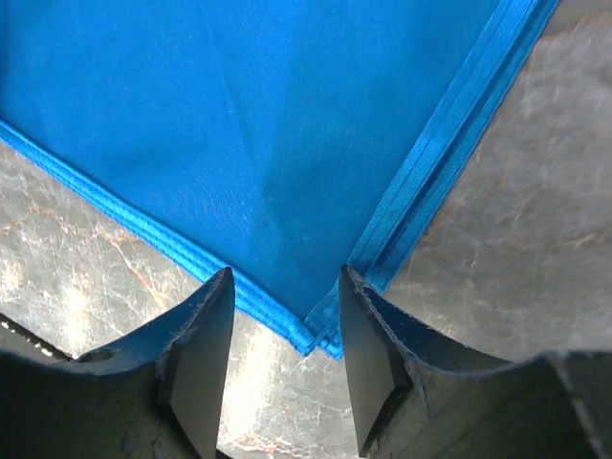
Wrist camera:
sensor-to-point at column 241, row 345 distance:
0.192 m
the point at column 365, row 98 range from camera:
0.137 m
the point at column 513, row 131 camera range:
0.125 m
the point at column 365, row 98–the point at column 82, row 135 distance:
0.139 m
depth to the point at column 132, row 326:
0.220 m
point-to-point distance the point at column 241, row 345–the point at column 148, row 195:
0.082 m
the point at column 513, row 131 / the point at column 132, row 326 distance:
0.200 m
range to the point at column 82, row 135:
0.194 m
